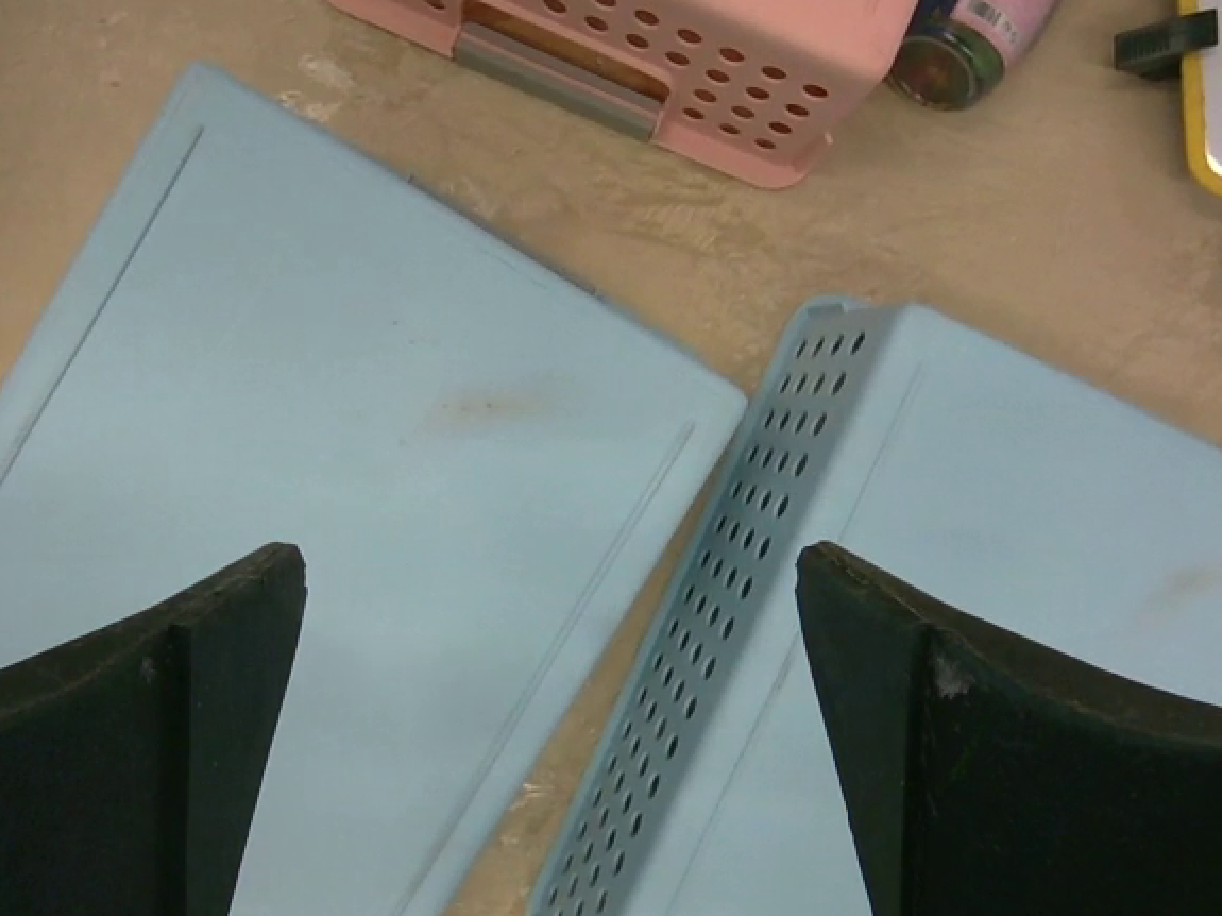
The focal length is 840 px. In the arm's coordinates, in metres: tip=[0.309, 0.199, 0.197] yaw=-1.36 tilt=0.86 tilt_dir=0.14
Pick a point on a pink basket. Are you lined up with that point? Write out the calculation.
Pink basket: pixel (751, 47)
Spot straight below the gripper: (529, 515)
Gap right in the image ≈ 0.069 m
Gap up in the image ≈ 0.143 m
Image right, in the arm's axes = (cos(yaw), sin(yaw)) = (cos(-1.36), sin(-1.36)) = (0.209, -0.978)
Image up, in the arm's axes = (-sin(yaw), cos(yaw)) = (0.978, 0.209)
Move = gap right × image right + gap up × image up = 0.069 × (0.209, -0.978) + 0.143 × (0.978, 0.209) = (0.154, -0.038) m
New position = tip + move = (0.309, 0.199) + (0.154, -0.038) = (0.463, 0.161) m
Length of the move = √(0.154² + (-0.038)²) = 0.159 m
Lined up (within 0.02 m)? 0.159 ≥ 0.02, so no
